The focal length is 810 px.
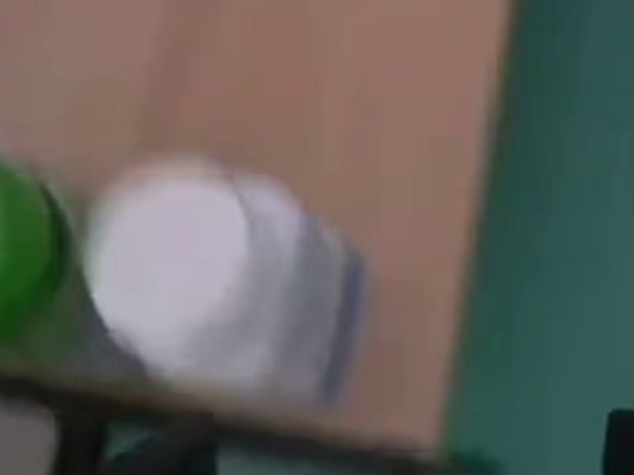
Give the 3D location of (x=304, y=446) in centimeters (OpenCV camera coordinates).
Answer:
(-0.3, 5.2, 19.8)

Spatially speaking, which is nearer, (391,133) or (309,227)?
(309,227)

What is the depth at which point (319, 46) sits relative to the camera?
0.266 metres

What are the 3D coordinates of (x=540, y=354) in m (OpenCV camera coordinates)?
(0.102, 0.053, 0.361)

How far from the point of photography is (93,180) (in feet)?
0.925

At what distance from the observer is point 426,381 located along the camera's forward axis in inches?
8.95

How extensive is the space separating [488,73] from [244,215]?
111 mm

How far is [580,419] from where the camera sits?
348 millimetres

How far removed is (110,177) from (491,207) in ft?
0.614

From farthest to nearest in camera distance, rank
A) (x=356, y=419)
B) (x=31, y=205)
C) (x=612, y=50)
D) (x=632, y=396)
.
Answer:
(x=612, y=50)
(x=632, y=396)
(x=356, y=419)
(x=31, y=205)

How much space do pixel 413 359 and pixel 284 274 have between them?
0.235 ft

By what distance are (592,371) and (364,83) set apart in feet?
0.590

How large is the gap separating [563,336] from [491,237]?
0.058 m

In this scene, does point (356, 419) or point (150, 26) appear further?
point (150, 26)

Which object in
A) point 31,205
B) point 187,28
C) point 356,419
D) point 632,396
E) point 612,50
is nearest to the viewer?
point 31,205

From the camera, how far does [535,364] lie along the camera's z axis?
361mm

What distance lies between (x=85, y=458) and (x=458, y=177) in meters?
0.272

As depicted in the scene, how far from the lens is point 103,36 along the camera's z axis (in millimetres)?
296

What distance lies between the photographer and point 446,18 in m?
0.253

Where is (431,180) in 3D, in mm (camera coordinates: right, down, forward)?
(34, -17, 242)

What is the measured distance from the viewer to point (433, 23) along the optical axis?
0.833 ft

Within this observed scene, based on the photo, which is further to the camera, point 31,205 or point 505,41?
point 505,41

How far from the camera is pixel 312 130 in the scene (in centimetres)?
25.9
